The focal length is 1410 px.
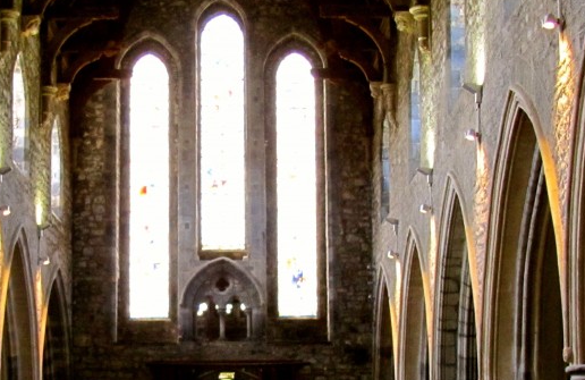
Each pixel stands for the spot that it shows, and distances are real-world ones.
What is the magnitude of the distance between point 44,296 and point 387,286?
7176mm

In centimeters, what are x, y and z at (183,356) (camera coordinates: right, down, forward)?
(-246, 375, 3164)

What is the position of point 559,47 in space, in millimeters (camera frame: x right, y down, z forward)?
(2834, -1515, 15357)

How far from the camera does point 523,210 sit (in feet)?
59.7

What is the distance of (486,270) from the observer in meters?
19.1

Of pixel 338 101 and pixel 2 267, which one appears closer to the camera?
pixel 2 267

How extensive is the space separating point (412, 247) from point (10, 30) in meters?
8.33

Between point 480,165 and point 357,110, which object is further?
point 357,110

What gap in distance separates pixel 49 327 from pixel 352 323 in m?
6.80

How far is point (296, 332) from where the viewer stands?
105ft

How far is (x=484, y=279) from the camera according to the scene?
1925 cm

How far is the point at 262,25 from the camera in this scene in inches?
1300

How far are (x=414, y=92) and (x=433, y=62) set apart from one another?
8.28 ft

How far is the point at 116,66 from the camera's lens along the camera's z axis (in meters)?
32.4

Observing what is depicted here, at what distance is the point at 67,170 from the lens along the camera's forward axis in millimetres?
31977

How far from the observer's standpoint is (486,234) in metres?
19.1

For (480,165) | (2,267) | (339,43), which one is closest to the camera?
(480,165)

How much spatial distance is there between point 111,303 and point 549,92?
17877 millimetres

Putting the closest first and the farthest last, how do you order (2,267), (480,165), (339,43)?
(480,165)
(2,267)
(339,43)

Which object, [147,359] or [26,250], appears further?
[147,359]

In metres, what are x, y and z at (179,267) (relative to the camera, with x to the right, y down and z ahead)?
(-2.57, 1.75, 32.07)

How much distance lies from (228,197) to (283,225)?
4.67 feet

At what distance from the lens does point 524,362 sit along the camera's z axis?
729 inches
